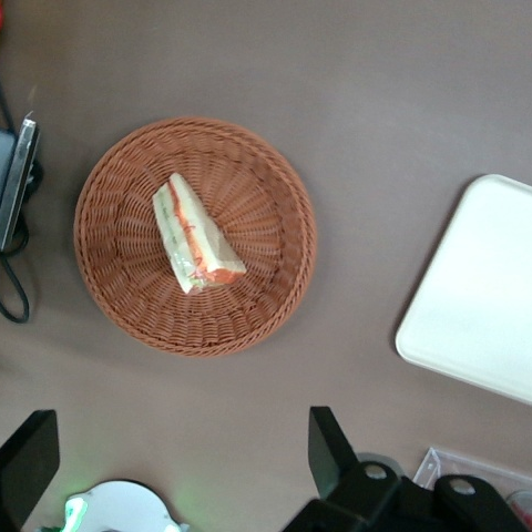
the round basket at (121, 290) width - 29.1 centimeters
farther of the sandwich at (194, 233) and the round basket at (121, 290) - the round basket
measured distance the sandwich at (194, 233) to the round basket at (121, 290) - 15.9 centimeters
